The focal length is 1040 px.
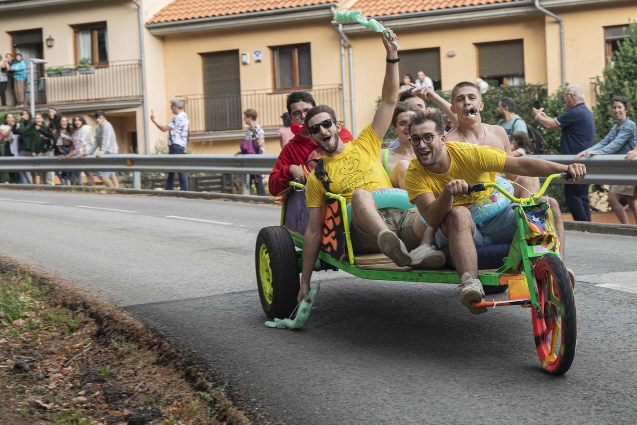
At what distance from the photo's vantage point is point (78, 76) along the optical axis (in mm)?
35741

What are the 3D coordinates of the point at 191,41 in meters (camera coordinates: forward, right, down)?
(34.94, -4.28, -5.74)

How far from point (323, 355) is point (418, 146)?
4.58 feet

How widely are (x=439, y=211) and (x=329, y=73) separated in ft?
88.7

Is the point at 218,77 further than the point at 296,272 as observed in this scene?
Yes

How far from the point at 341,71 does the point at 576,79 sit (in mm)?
7541

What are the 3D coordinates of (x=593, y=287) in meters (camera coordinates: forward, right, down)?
(8.05, 2.12, 0.58)

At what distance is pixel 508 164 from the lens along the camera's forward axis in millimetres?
6076

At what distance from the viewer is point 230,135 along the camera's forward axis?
33.9 m

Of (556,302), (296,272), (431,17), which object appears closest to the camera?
(556,302)

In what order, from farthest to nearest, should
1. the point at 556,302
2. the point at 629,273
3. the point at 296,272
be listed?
the point at 629,273 → the point at 296,272 → the point at 556,302

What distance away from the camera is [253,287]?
887 centimetres

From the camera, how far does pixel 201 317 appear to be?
7.57m

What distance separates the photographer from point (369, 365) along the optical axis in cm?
604

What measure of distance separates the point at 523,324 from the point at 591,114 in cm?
672

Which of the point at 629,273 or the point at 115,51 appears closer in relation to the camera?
the point at 629,273

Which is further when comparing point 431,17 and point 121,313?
point 431,17

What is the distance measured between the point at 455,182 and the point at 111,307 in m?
3.47

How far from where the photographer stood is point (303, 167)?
7740 mm

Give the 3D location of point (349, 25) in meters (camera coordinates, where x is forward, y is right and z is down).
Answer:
(31.81, 0.96, -5.74)

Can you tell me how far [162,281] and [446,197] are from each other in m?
4.02

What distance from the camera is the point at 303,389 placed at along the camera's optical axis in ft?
18.5

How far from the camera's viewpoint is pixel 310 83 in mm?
33194
